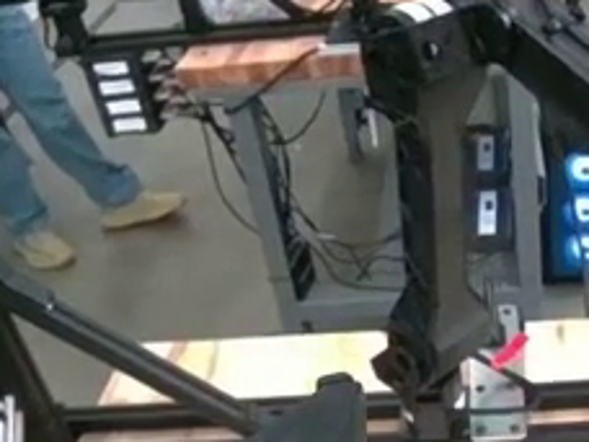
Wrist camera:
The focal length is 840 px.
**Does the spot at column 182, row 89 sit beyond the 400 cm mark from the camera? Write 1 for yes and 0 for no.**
0

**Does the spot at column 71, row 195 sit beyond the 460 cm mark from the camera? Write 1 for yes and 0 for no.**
0

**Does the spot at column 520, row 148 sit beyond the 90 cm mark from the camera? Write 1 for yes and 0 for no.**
1

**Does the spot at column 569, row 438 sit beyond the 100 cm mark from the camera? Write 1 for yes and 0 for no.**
0

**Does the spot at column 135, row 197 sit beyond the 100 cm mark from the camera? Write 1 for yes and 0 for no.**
1

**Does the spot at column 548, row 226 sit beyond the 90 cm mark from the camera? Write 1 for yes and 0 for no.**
1

